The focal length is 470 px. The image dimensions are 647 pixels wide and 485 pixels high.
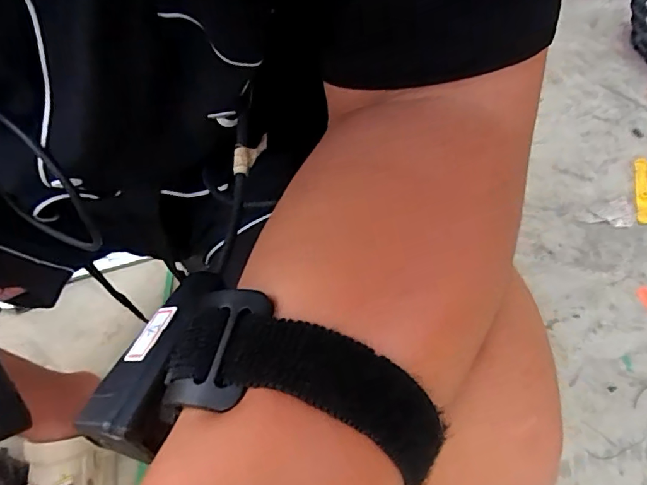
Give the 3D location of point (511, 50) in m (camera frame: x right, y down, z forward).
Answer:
(0.075, -0.076, 0.186)

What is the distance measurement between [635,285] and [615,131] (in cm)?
34.0

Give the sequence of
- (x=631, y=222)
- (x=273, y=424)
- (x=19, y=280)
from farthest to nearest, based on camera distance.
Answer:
(x=631, y=222), (x=19, y=280), (x=273, y=424)

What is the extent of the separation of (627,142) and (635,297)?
31.3 centimetres

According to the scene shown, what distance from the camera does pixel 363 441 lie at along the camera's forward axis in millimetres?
121

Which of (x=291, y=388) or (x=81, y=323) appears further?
(x=81, y=323)

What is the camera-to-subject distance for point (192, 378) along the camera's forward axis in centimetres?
13.4

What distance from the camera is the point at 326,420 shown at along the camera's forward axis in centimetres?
11.9

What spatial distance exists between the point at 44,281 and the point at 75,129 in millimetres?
272

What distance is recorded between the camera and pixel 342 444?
119 millimetres

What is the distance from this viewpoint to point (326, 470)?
117 mm

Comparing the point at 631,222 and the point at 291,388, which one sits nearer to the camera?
the point at 291,388

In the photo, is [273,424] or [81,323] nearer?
[273,424]

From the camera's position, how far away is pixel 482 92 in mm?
171

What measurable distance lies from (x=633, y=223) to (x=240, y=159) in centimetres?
81.8

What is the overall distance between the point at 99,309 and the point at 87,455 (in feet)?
0.89

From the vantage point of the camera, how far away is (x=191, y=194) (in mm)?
362

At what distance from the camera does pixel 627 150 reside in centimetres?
85.5

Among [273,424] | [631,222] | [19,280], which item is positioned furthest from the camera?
[631,222]

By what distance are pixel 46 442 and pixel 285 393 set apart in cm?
68.1

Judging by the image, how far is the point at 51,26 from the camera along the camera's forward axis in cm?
24.6

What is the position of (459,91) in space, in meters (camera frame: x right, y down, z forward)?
(0.051, -0.055, 0.174)

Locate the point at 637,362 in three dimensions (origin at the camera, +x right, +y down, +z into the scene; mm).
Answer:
(490, 188, 677)
